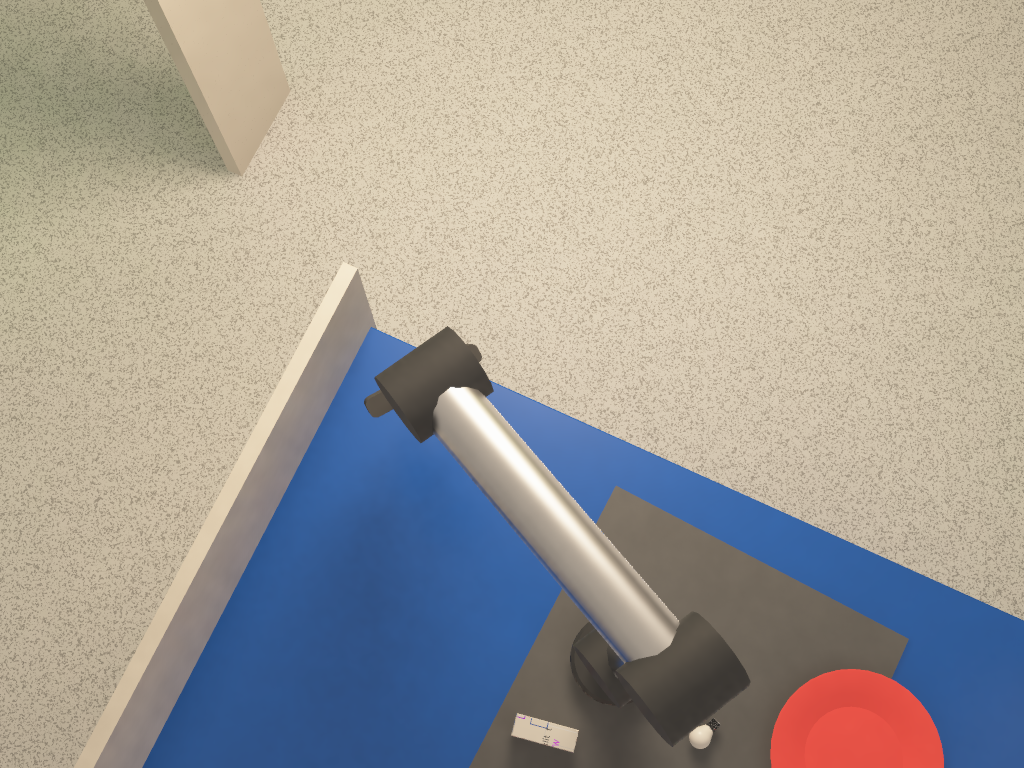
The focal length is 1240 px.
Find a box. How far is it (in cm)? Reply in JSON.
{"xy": [545, 732], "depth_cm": 153.0}
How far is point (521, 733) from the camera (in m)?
1.529
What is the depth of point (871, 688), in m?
1.608
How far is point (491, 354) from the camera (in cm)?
241.4
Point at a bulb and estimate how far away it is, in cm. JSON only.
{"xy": [703, 734], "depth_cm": 157.9}
